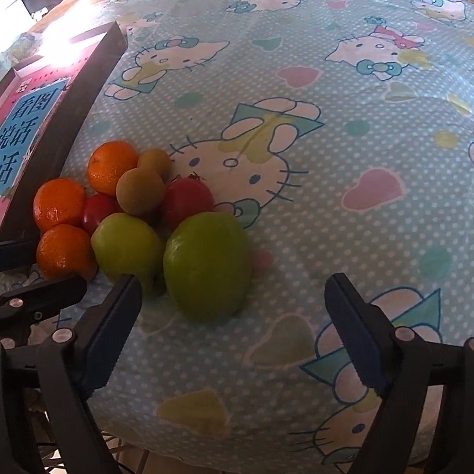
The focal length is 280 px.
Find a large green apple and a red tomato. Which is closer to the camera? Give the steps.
Large green apple: pixel (208, 250), depth ≈ 11.9 cm
Red tomato: pixel (188, 196), depth ≈ 14.7 cm
Compare the depths: 11.9 < 14.7
Closer: large green apple
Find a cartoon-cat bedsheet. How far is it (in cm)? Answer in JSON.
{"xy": [383, 134], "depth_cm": 16.0}
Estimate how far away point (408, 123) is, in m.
0.160
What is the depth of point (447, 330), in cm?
9.5
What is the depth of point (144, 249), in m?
0.132
